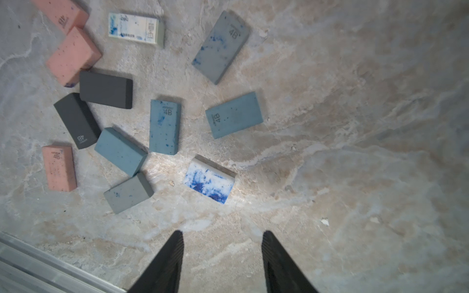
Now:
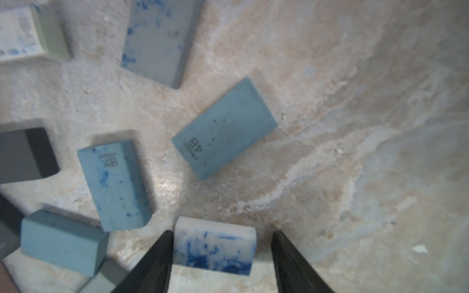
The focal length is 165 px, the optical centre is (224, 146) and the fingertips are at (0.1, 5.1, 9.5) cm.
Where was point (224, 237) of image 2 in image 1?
[216, 175]
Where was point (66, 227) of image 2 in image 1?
[126, 142]
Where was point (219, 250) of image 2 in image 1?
[211, 182]
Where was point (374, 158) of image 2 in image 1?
[311, 159]
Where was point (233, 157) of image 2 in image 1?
[235, 132]
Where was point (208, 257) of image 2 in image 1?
[204, 185]
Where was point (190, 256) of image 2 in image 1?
[194, 181]
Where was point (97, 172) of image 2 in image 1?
[158, 115]
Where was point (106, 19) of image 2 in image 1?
[189, 35]
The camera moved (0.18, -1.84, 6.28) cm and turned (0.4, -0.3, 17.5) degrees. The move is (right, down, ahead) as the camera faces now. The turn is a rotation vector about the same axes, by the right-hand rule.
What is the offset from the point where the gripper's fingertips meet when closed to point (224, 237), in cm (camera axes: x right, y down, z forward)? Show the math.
In image 1: (216, 175)
Lens distortion: small
Corrected for the turn = (216, 175) rotated by (-0.4, 0.3, -17.5) degrees = (226, 177)
Parallax in y = 177 - 237 = -60 px
Pixels from centre = 177 - 146 = 31 px
Depth = (focal length × move down - pixels from centre × move ahead) / parallax = (165 × (-1.84) - 31 × 6.28) / (-60) = (-303.6 - 194.68) / (-60) = -498.28 / (-60) = 8.3 cm
Right of the camera ≈ 0.0 cm
Down from the camera ≈ 4.3 cm
From the fingertips = (right, down, depth) - fingertips = (0.0, 4.3, 8.3) - (0.1, 5.1, 9.5) = (-0.1, -0.8, -1.2) cm
Is that point where the fingertips would close? maybe
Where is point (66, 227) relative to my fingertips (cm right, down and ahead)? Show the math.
In image 1: (126, 142)
Lens distortion: small
Corrected for the turn = (126, 142) rotated by (-0.4, 0.3, -17.5) degrees = (131, 173)
Parallax in x = 131 - 66 = 65 px
Pixels from centre = 131 - 224 = -93 px
Depth = (focal length × move right - pixels from centre × move ahead) / parallax = (165 × 0.18 - (-93) × 6.28) / 65 = (29.7 - (-584.04)) / 65 = 613.74 / 65 = 9.4 cm
Right of the camera ≈ -9.0 cm
Down from the camera ≈ 4.3 cm
From the fingertips = (right, down, depth) - fingertips = (-9.0, 4.3, 9.4) - (0.1, 5.1, 9.5) = (-9.1, -0.8, -0.1) cm
Is that point where the fingertips would close? no
